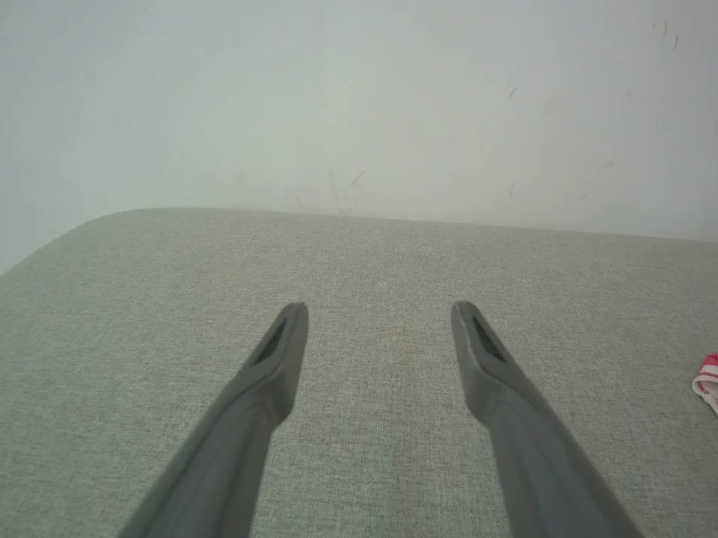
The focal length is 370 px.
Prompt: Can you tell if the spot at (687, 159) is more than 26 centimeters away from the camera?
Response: Yes.

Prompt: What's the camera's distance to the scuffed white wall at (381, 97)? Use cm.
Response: Maybe 48.2 centimeters.

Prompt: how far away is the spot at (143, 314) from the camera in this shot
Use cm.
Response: It's roughly 28.4 centimeters from the lens.

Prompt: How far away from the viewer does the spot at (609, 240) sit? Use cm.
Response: Depth: 35.2 centimeters.

